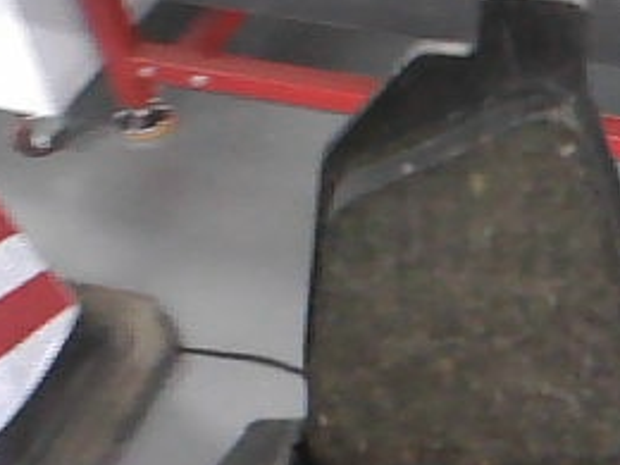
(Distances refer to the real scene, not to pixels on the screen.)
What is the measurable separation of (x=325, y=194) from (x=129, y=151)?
1779 mm

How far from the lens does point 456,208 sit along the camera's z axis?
4.69 inches

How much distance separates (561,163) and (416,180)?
16 millimetres

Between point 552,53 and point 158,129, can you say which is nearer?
point 552,53

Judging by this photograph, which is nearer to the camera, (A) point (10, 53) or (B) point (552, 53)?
(B) point (552, 53)

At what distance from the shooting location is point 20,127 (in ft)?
6.280

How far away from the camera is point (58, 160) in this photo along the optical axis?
189.3 cm

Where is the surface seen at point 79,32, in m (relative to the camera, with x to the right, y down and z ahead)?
(-0.339, -0.301, 1.831)

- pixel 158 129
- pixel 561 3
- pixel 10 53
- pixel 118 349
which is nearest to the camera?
pixel 561 3

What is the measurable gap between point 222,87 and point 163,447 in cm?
59.2

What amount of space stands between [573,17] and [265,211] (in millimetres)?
1638

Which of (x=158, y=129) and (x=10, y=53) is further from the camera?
(x=158, y=129)

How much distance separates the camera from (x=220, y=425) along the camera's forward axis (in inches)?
58.59

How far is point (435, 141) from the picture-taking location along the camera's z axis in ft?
0.400

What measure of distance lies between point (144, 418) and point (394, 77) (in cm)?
141.2

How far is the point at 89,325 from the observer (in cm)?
157.6

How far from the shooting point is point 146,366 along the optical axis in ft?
5.004

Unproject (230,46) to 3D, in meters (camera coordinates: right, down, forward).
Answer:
(-0.132, -0.314, 2.015)

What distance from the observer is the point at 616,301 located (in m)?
0.115

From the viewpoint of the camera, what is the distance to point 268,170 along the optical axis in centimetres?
181.2

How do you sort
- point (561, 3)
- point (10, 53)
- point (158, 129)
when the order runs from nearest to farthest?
point (561, 3) → point (10, 53) → point (158, 129)

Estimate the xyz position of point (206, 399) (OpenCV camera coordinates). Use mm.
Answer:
(-128, 210, 1519)

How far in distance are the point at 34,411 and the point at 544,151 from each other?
1.406 meters
